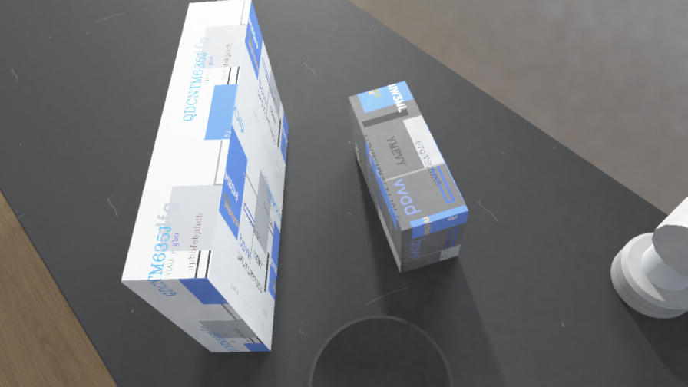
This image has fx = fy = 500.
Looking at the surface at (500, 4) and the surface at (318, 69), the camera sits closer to the surface at (318, 69).
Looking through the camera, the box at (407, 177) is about forty-seven centimetres away.
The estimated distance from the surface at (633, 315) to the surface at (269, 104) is forty-two centimetres.
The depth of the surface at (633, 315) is forty-eight centimetres.
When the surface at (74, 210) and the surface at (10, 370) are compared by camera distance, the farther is the surface at (10, 370).
